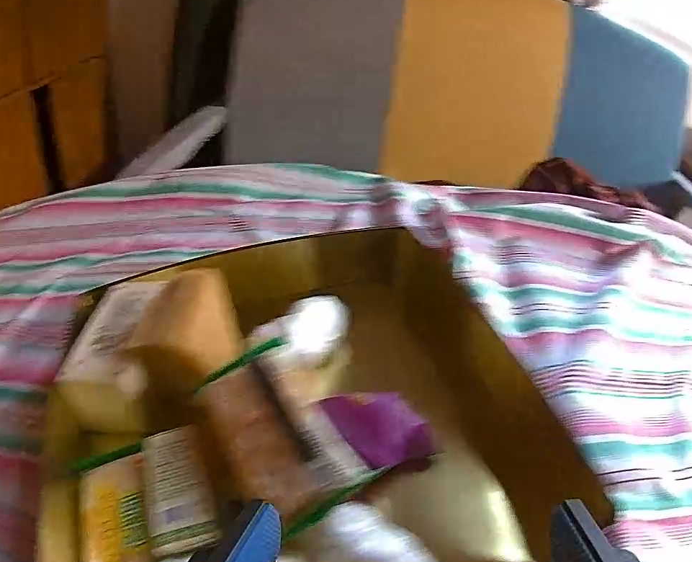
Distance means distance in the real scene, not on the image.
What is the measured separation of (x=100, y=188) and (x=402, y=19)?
2.332ft

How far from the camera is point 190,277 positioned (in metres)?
0.26

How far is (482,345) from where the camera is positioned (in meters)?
0.28

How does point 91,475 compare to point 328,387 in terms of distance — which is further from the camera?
point 328,387

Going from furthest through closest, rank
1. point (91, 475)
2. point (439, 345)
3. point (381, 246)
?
point (381, 246) → point (439, 345) → point (91, 475)

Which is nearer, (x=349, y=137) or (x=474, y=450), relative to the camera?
(x=474, y=450)

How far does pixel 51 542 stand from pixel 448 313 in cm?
29.5

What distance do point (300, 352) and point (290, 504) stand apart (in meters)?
0.12

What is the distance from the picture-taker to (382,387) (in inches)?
11.47

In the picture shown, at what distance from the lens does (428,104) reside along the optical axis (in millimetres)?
934

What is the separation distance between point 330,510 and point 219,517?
55 mm

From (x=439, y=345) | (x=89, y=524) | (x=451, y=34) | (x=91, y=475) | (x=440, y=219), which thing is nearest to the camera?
(x=89, y=524)

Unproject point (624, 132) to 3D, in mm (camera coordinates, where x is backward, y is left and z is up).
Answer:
(-897, -649, 406)

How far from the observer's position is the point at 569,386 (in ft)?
0.96

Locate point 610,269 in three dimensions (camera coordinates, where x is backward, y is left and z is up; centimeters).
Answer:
(-43.4, -29.0, 2.5)

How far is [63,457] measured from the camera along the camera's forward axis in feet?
0.67

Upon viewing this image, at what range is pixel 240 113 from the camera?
990 mm

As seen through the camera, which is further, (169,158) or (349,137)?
(349,137)

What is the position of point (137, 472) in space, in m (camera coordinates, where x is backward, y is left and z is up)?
(-0.209, 0.119, -0.096)

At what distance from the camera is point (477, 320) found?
11.19 inches

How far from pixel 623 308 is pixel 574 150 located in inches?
27.71

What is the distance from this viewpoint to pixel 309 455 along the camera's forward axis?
0.592ft

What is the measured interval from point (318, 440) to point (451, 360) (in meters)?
0.15
